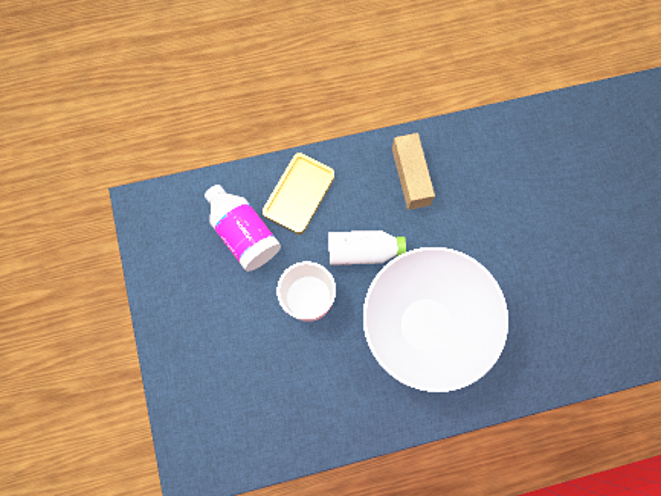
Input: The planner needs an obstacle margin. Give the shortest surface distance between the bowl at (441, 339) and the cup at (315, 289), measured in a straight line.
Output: ~4.7 centimetres
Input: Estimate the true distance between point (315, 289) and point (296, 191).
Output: ~16.3 centimetres
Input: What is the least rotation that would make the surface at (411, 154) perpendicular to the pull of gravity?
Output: ~0°
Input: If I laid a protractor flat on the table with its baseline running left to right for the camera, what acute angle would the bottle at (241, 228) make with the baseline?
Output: ~53°
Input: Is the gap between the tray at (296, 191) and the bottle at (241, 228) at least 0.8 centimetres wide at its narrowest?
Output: yep
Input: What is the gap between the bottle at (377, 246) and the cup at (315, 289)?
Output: ~1.9 centimetres
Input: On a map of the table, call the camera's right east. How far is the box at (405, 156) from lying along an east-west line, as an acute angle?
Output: ~78°
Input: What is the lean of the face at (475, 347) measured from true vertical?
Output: ~37°
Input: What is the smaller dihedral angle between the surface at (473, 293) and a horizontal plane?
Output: ~54°
